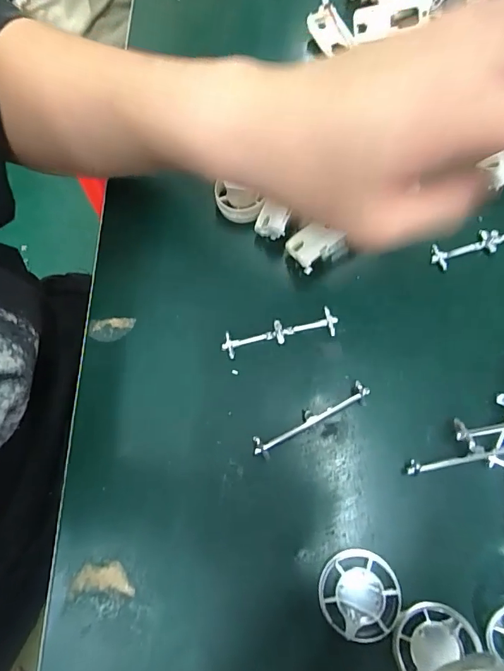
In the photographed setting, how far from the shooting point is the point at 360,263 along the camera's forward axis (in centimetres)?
27.7

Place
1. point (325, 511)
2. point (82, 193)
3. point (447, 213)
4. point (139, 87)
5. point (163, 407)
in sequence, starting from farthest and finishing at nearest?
1. point (82, 193)
2. point (163, 407)
3. point (325, 511)
4. point (139, 87)
5. point (447, 213)

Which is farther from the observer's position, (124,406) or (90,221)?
(90,221)

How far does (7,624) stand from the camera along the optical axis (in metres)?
0.300

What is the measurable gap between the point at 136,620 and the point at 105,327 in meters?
0.170

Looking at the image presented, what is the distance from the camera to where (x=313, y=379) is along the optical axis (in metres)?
0.252

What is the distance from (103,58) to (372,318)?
208 mm

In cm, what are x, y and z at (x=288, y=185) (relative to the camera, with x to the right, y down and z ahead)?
(1.5, -6.3, 17.7)

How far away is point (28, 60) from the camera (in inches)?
9.47

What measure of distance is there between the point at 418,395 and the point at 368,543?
0.280 feet

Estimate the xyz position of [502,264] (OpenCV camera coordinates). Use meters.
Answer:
(0.157, -0.044, 0.262)

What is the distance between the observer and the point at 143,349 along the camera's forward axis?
10.60 inches

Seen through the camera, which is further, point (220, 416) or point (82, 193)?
point (82, 193)

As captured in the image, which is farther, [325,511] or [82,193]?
[82,193]

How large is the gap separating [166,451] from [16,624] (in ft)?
0.622

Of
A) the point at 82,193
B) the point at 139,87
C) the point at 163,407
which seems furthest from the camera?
the point at 82,193

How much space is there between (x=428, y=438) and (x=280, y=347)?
0.099 metres

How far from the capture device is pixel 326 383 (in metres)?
0.251

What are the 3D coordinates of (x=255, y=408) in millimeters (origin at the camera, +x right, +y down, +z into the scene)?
(2, 44, 250)

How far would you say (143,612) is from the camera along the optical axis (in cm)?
22.3

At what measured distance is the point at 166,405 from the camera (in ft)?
0.833

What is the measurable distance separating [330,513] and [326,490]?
0.012 m

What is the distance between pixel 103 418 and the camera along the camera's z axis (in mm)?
253
